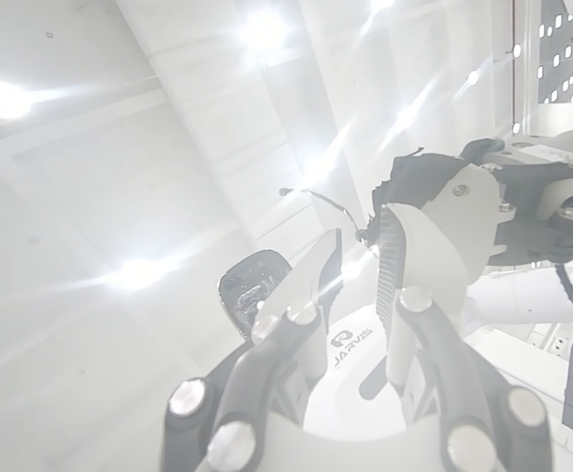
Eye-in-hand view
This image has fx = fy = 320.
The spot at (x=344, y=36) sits 2.78 m from the camera.
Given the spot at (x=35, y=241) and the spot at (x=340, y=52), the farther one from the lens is the spot at (x=340, y=52).
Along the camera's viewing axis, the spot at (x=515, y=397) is 0.06 m out.
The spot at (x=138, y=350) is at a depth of 2.84 m.
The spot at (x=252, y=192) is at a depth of 2.69 m.
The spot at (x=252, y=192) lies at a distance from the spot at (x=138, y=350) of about 1.55 m.
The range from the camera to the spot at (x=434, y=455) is 0.06 m.
